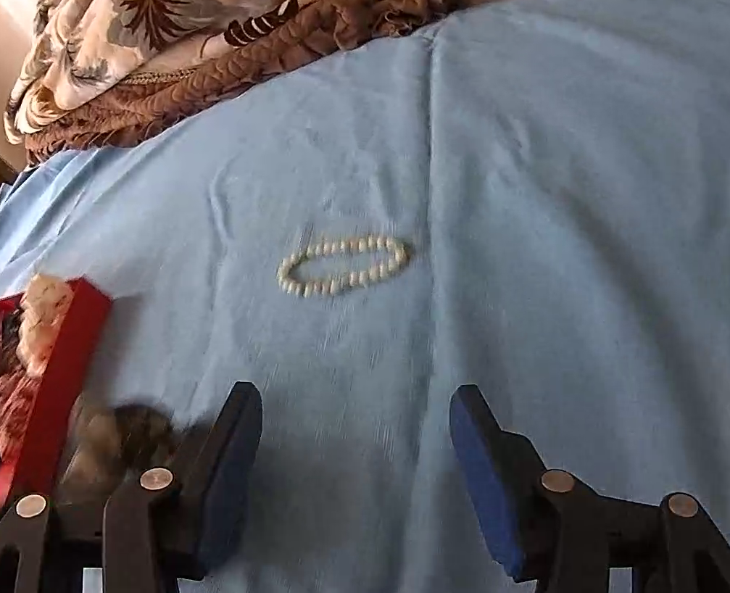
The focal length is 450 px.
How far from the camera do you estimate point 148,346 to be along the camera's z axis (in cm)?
28.3

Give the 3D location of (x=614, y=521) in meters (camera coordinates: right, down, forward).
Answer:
(0.047, 0.043, 0.067)

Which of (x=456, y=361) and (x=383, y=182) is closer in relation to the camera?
(x=456, y=361)

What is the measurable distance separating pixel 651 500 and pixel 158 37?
524mm

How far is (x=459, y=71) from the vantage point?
0.292 m

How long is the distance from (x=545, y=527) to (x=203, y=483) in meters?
0.063

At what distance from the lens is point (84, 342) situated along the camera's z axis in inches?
11.94

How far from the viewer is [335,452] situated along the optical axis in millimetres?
191

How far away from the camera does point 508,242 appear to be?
0.678 ft

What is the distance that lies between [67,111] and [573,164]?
630 mm

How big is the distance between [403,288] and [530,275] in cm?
6.3

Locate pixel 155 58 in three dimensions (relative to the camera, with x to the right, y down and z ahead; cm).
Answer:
(-23.6, -26.6, 40.8)

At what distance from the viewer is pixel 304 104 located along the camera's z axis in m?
0.359

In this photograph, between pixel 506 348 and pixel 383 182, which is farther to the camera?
pixel 383 182

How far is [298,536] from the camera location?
6.92 inches

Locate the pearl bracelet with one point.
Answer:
[344, 266]

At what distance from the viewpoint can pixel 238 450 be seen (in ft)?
0.300

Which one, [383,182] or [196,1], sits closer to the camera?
[383,182]
